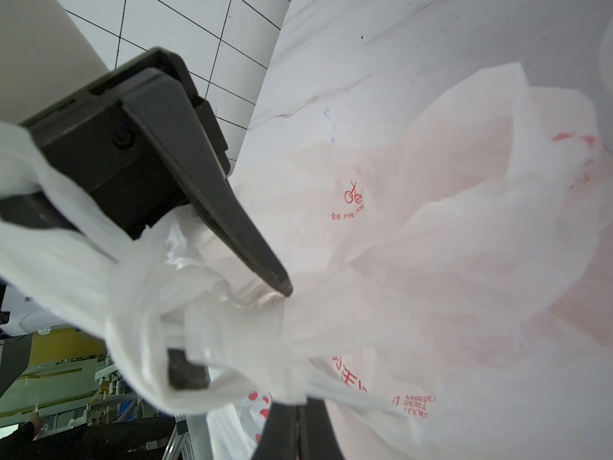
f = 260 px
What's the extra depth of the surface at (258, 78) beyond the surface at (254, 444) in meters? Digits only.

0.331

Please give distance of the surface at (177, 43) from the surface at (331, 407). Give it in meters. Digits only.

0.617

Relative to the camera, is the surface at (306, 43) farther off than the surface at (322, 390)?

yes

How far away does the surface at (331, 407) sit from the point where this was shot in meters? Digits only.

0.226

distance the surface at (258, 78) and the surface at (254, 444)
Give it in meters. Digits only.

0.649

What distance separates the surface at (177, 43) from the camera in meters? Digits only.

0.492

how far away is the surface at (305, 383) from the camera in this shot
Give it in meters. Digits only.

0.080

